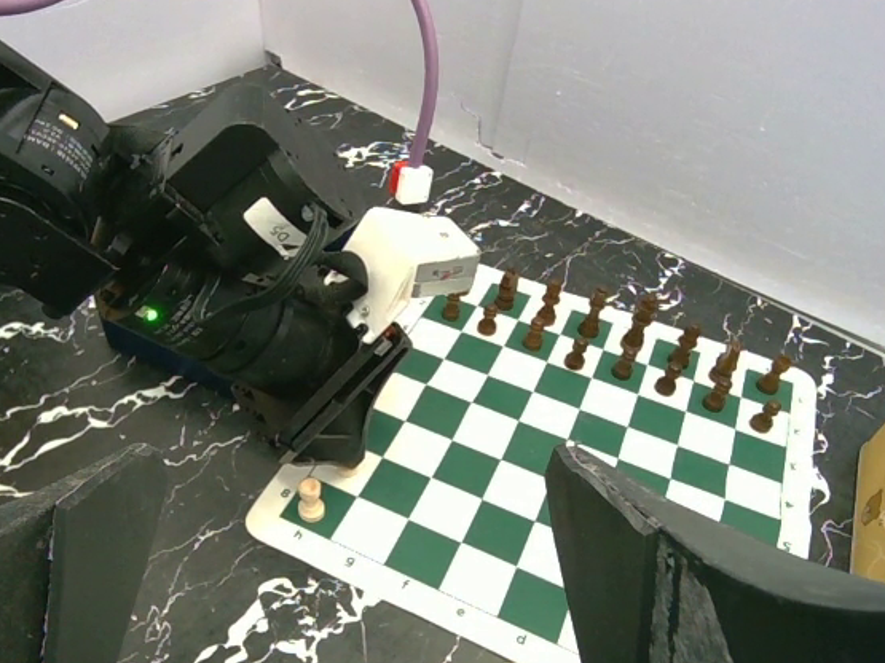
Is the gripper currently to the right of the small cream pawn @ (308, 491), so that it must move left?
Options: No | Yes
Yes
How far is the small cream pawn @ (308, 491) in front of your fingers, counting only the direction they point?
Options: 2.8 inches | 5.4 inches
5.4 inches
